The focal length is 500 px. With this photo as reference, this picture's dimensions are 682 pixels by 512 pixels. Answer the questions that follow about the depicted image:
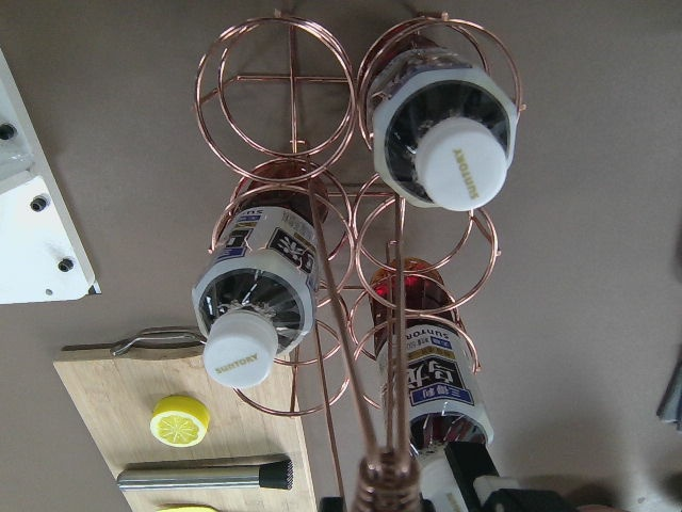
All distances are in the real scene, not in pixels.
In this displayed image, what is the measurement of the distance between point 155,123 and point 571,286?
38.5 centimetres

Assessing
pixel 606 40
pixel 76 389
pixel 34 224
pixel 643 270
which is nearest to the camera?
pixel 606 40

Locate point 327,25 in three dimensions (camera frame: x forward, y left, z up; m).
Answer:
(0.341, 0.009, 0.161)

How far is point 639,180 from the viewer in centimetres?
40.1

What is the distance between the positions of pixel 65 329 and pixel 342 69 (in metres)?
0.360

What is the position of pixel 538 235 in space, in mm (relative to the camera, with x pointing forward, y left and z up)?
(429, -171, 21)

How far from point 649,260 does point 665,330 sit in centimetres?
9.1

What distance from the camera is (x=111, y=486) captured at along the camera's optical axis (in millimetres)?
616

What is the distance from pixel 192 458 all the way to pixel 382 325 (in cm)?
32.0

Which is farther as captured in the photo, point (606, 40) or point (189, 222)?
point (189, 222)

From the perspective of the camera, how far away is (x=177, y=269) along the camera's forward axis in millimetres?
446

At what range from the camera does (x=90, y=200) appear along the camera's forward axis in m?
0.408

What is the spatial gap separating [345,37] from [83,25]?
7.09 inches

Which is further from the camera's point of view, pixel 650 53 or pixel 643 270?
pixel 643 270

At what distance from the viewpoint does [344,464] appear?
0.599 meters

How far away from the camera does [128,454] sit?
56.1cm

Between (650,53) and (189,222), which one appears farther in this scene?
(189,222)

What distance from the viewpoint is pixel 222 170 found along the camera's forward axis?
396 mm

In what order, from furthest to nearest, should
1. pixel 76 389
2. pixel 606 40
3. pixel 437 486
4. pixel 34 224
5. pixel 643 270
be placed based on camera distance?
pixel 76 389
pixel 643 270
pixel 34 224
pixel 606 40
pixel 437 486

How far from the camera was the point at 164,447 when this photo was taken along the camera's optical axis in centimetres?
55.5

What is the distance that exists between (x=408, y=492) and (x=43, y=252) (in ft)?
1.245

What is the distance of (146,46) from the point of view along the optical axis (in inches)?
13.64

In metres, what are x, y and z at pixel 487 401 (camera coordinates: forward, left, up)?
(0.541, -0.160, -0.156)
